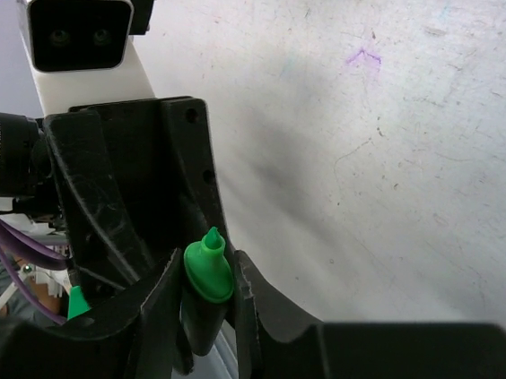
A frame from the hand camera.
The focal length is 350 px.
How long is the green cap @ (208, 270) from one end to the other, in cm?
2.5 cm
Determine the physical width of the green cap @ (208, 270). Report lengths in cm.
1.6 cm
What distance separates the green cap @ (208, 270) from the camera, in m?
0.135 m
